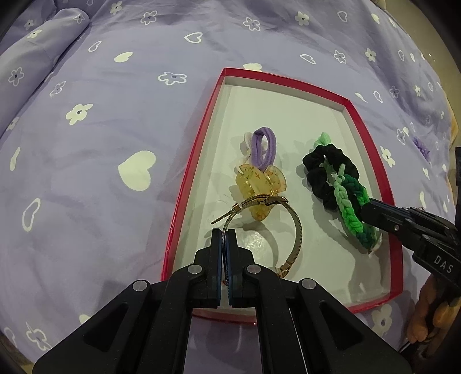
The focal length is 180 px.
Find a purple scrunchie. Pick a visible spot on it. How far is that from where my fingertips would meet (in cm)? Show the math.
Where the fingertips would meet: at (222, 235), depth ≈ 13.1 cm
Purple scrunchie: at (261, 162), depth ≈ 14.8 cm
Forward = object depth − fingertip depth = 14.8 − 13.1 = 1.7 cm
Right of the fingertips ≈ 3.4 cm
Down from the fingertips ≈ -5.7 cm
Distance = √(forward² + right² + down²) = √(1.7² + 3.4² + (-5.7)²) = 6.9 cm
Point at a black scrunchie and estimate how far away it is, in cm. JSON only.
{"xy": [322, 190], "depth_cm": 14.4}
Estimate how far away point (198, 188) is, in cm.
15.0
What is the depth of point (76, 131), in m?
0.154
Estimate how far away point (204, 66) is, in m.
0.231
